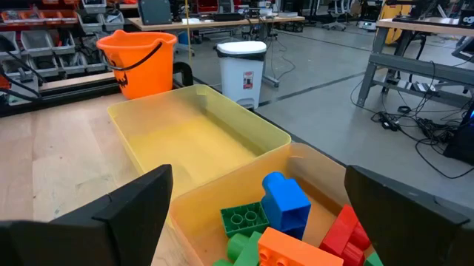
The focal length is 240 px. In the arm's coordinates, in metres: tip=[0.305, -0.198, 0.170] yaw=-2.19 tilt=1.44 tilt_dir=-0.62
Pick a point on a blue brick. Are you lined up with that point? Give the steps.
Blue brick: at (285, 202)
Spot straight below the gripper: below the image
Offset right in the image ≈ 0.035 m
Offset up in the image ≈ 0.087 m
Image right, in the arm's axes = (cos(yaw), sin(yaw)) = (cos(-2.19), sin(-2.19)) = (-0.580, -0.814)
Image up, in the arm's axes = (-sin(yaw), cos(yaw)) = (0.814, -0.580)
Move = offset right × image right + offset up × image up = 0.035 × (-0.580, -0.814) + 0.087 × (0.814, -0.580) = (0.051, -0.079) m
New position = tip + move = (0.305, -0.198) + (0.051, -0.079) = (0.356, -0.277) m
Distance to move = √(0.051² + (-0.079)²) = 0.094 m
Lined up (within 0.02 m)? 0.094 ≥ 0.02, so no
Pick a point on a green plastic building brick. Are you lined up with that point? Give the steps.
Green plastic building brick: at (244, 218)
Spot straight below the gripper: below the image
Offset right in the image ≈ -0.003 m
Offset up in the image ≈ 0.111 m
Image right, in the arm's axes = (cos(yaw), sin(yaw)) = (cos(-2.19), sin(-2.19)) = (-0.580, -0.814)
Image up, in the arm's axes = (-sin(yaw), cos(yaw)) = (0.814, -0.580)
Move = offset right × image right + offset up × image up = -0.003 × (-0.580, -0.814) + 0.111 × (0.814, -0.580) = (0.092, -0.062) m
New position = tip + move = (0.305, -0.198) + (0.092, -0.062) = (0.397, -0.260) m
Distance to move = √(0.092² + (-0.062)²) = 0.111 m
Lined up (within 0.02 m)? 0.111 ≥ 0.02, so no
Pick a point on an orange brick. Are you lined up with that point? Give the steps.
Orange brick: at (284, 251)
Spot straight below the gripper: below the image
Offset right in the image ≈ 0.026 m
Offset up in the image ≈ 0.037 m
Image right, in the arm's axes = (cos(yaw), sin(yaw)) = (cos(-2.19), sin(-2.19)) = (-0.580, -0.814)
Image up, in the arm's axes = (-sin(yaw), cos(yaw)) = (0.814, -0.580)
Move = offset right × image right + offset up × image up = 0.026 × (-0.580, -0.814) + 0.037 × (0.814, -0.580) = (0.015, -0.043) m
New position = tip + move = (0.305, -0.198) + (0.015, -0.043) = (0.320, -0.241) m
Distance to move = √(0.015² + (-0.043)²) = 0.046 m
Lined up (within 0.02 m)? 0.046 ≥ 0.02, so no
